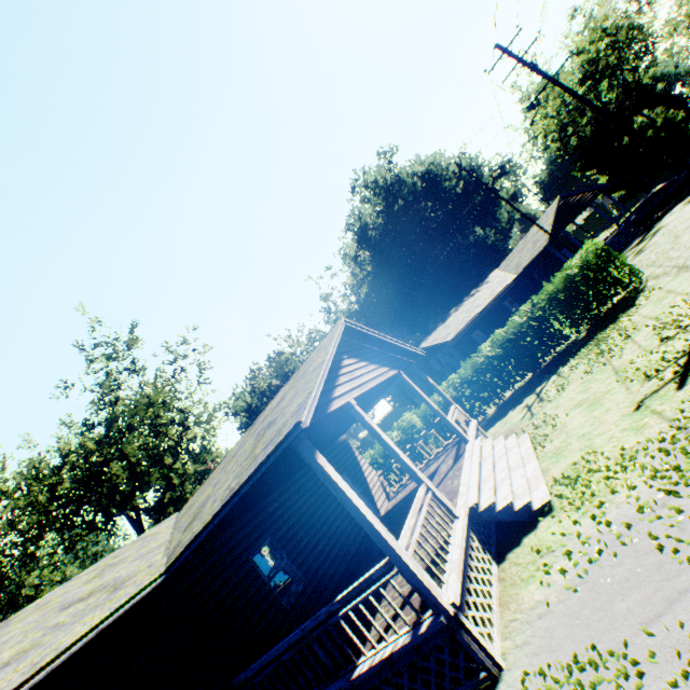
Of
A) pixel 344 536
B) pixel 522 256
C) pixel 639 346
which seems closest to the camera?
pixel 639 346

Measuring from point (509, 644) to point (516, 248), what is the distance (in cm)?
3659

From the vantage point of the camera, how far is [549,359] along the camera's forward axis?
17.3 metres

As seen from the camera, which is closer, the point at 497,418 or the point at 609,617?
the point at 609,617

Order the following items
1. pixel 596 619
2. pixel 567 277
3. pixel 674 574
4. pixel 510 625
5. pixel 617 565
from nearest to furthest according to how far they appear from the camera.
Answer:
pixel 674 574 → pixel 596 619 → pixel 617 565 → pixel 510 625 → pixel 567 277

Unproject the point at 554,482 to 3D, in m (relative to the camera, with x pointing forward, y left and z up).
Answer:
(7.75, -4.71, -3.09)

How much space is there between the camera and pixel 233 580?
27.5ft

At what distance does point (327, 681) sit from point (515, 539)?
4437 mm

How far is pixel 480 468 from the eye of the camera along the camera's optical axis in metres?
9.83

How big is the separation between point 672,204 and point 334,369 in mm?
32057

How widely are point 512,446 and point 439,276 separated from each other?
38.0 metres

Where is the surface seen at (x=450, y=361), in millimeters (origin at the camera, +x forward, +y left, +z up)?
(30625, -9331, -1483)

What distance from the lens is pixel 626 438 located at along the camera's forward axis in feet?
22.8

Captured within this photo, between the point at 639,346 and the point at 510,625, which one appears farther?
the point at 639,346

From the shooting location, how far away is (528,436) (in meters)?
11.3

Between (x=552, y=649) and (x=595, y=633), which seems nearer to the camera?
(x=595, y=633)

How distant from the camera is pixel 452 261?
44656 millimetres

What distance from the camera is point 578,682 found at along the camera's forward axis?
3.93 m

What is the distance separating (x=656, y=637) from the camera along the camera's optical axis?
370 cm

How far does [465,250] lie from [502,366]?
30320 millimetres

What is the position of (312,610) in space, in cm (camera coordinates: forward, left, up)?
(911, 87, -702)

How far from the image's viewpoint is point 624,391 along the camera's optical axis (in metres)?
8.57

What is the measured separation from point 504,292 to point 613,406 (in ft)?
84.8
